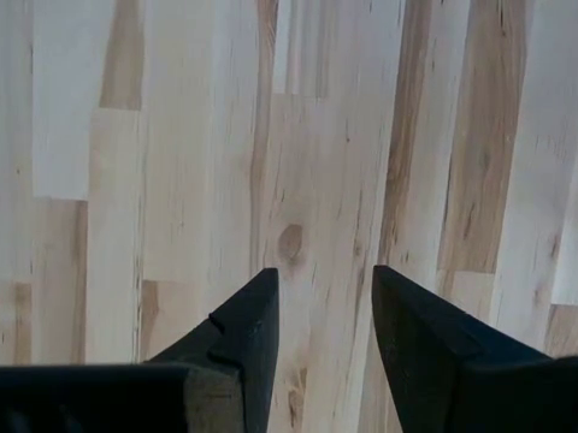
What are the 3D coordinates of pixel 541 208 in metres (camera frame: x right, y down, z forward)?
(0.183, -0.006, 0.282)

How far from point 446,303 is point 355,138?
21.5 cm

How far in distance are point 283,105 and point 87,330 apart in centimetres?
23.1

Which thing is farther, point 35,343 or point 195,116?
point 35,343

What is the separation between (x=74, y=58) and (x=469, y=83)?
28.4cm

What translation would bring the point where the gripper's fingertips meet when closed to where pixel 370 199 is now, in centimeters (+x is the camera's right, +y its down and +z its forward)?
(4.9, -3.1, 17.7)

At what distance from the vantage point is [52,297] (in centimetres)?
30.5

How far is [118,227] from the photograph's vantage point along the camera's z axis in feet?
0.972

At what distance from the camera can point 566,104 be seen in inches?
10.77

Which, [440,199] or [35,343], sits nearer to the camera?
[440,199]

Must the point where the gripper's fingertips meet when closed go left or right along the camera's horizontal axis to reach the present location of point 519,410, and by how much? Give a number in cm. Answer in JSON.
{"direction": "right", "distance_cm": 1.8}

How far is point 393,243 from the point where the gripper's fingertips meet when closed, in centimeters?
19.2

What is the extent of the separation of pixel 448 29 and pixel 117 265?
29.6cm

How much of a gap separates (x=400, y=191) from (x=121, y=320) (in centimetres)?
23.5

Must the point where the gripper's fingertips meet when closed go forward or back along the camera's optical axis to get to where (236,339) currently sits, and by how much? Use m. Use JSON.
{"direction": "back", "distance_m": 0.044}

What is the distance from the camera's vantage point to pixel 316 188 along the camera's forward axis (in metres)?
0.287

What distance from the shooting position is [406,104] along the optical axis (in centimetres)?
27.8

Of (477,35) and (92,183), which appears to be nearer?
(477,35)

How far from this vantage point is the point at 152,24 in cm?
27.9

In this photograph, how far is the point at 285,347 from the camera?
0.302 meters

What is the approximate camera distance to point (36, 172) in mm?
294

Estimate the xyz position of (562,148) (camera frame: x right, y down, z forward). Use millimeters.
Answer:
(195, -49, 277)

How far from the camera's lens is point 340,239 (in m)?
0.291

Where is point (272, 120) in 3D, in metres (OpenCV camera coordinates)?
(-0.012, -0.069, 0.283)

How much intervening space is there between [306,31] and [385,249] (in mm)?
166
